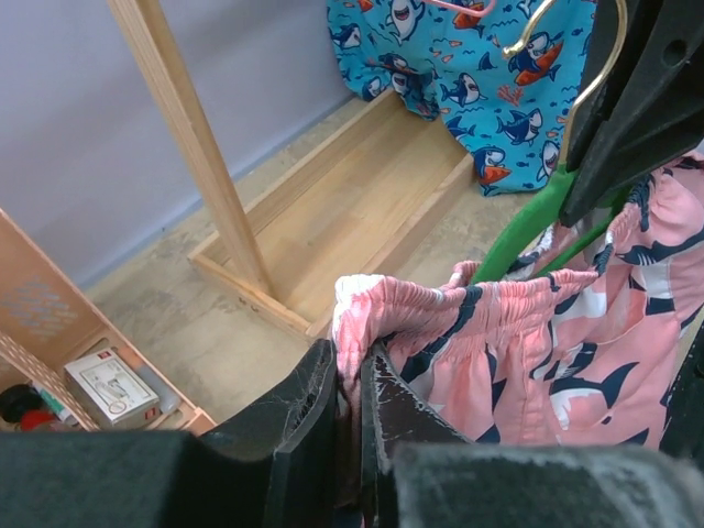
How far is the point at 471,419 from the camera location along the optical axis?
174 millimetres

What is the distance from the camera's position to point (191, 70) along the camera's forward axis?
2.321 feet

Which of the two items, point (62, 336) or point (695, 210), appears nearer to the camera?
point (695, 210)

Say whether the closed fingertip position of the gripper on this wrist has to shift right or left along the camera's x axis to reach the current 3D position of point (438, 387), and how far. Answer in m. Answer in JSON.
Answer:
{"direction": "right", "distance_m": 0.030}

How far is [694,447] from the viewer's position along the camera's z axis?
0.456m

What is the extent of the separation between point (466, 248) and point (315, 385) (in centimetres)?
59.5

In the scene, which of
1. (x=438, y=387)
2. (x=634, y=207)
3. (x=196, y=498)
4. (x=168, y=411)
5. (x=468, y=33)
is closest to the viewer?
(x=196, y=498)

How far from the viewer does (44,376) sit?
0.510m

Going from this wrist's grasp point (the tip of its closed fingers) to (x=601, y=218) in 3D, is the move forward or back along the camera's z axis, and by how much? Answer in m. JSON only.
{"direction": "forward", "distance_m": 0.095}

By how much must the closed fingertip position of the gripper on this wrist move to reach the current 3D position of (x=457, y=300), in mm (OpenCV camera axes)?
(35, -14, 7)

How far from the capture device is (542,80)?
639 millimetres

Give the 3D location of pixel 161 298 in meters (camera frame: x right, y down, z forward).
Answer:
(-0.268, 0.049, 0.679)

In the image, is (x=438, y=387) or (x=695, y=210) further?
(x=695, y=210)

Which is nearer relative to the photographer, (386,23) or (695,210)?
(695,210)

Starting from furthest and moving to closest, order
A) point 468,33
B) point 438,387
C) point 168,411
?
point 468,33
point 168,411
point 438,387

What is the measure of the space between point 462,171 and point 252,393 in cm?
42.8

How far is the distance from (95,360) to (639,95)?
59.3cm

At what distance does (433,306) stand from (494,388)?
6.5 centimetres

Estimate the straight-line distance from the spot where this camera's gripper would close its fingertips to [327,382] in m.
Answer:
0.045

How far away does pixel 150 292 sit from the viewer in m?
0.690

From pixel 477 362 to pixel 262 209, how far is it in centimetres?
58.6

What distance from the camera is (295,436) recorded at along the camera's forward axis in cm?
7.4

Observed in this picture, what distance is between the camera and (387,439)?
0.236 ft

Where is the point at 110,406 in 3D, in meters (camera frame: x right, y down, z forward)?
(-0.258, 0.153, 0.515)

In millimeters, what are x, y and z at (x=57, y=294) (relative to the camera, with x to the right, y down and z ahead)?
(-340, 35, 561)

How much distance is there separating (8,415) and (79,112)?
0.376 m

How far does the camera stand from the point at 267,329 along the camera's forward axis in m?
0.621
